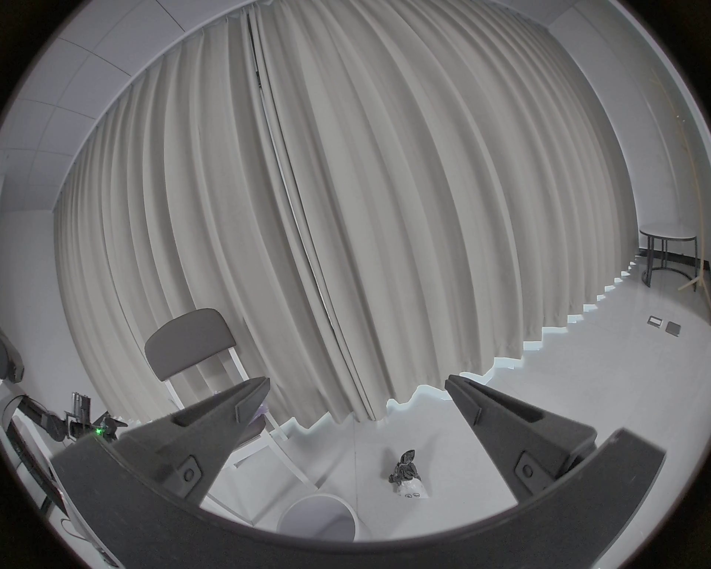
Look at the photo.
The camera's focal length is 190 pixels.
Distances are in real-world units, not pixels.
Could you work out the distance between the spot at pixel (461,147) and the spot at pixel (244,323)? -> From the spot at pixel (461,147) to the spot at pixel (244,323) it is 130.5 centimeters.
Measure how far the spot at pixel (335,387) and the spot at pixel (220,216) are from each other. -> The real-world distance between the spot at pixel (335,387) and the spot at pixel (220,216) is approximately 94.7 centimeters.
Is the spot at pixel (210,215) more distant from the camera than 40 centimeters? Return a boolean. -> true
